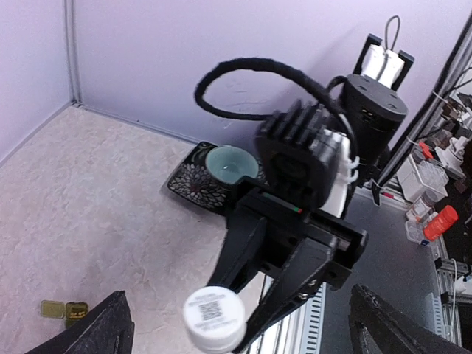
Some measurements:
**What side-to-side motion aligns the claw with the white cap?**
Left: 10 mm

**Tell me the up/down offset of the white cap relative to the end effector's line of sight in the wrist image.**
Down: 5 mm

